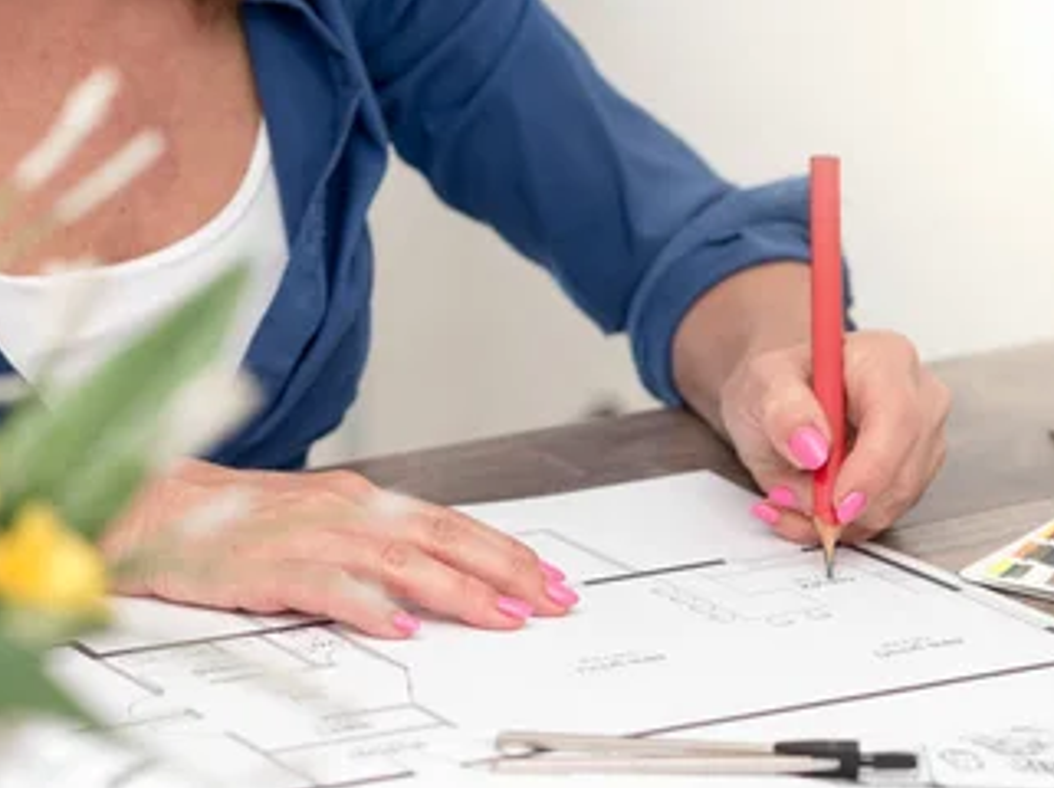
How far is the sleeve cuff @ (714,264) away from the floor plan sketch @ (592,664)? Roughly is fine.
Answer:
0.4 metres
Please compare the sleeve cuff and the floor plan sketch @ (592,664) and say which is nearer to the camera.
Answer:
the floor plan sketch
What width must the gripper clear to close on the sleeve cuff? Roughly is fine.
Answer:
0.1 metres
